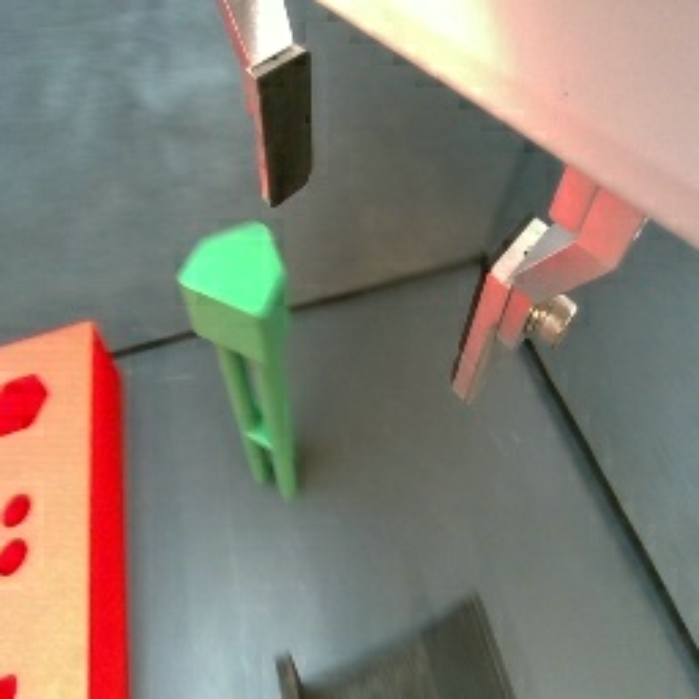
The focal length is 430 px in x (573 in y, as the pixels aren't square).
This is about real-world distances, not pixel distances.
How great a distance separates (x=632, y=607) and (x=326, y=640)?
186mm

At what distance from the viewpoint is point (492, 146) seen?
376 millimetres

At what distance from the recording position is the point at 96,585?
22.3 centimetres

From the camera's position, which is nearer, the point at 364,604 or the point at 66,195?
the point at 364,604

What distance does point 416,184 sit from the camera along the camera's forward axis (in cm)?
36.7

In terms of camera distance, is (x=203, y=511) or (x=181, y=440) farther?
(x=181, y=440)

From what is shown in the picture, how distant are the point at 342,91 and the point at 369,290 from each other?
0.409 feet

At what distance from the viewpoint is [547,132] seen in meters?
0.069

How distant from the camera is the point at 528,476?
0.298m

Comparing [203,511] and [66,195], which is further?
[66,195]

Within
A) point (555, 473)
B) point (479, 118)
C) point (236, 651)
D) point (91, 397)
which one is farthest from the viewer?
point (479, 118)

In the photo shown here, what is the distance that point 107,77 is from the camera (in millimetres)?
310

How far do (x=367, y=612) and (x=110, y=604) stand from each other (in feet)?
0.478

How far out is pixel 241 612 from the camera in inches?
10.09

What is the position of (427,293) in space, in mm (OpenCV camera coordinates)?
(76, -39, 377)

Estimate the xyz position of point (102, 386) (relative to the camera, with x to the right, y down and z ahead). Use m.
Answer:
(-0.163, 0.017, 0.290)

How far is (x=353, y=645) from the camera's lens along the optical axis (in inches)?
9.77

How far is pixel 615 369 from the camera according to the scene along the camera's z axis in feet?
0.967

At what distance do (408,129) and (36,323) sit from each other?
31.7 centimetres

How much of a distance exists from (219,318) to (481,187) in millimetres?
286

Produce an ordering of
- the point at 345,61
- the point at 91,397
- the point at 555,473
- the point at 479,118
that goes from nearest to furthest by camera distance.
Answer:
the point at 91,397 < the point at 555,473 < the point at 345,61 < the point at 479,118

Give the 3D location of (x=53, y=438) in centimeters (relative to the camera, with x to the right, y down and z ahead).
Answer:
(-17.3, 3.9, 25.4)

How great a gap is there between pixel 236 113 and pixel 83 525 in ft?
0.786
